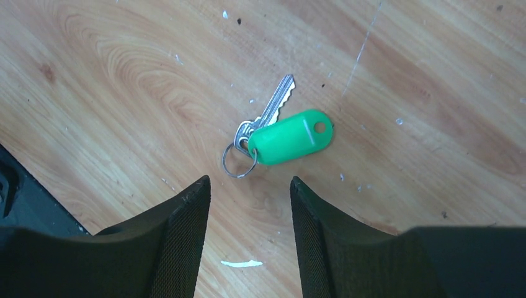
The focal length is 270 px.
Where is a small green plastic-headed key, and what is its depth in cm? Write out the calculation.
Location: (298, 136)
Edges: (250, 153), (331, 123)
Size in the image = √((331 - 250)² + (153 - 123)²) = 86 px
Physical size ≈ 4.8 cm
Distance = focal length · physical size / size in the image = 270 · 4.8 / 86 = 15.1 cm
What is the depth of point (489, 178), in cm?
11.9
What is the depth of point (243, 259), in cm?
18.8
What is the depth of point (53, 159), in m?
0.24
